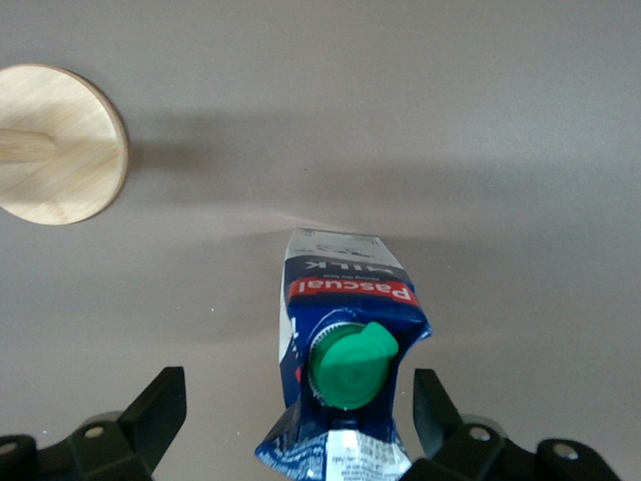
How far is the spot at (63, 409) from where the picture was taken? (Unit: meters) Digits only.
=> 0.365
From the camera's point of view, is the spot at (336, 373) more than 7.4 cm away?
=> Yes.
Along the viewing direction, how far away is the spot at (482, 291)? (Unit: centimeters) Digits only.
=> 35.4
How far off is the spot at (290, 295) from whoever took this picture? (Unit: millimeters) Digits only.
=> 165
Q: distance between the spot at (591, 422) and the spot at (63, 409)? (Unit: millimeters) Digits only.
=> 517
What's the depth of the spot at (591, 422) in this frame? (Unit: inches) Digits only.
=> 15.2
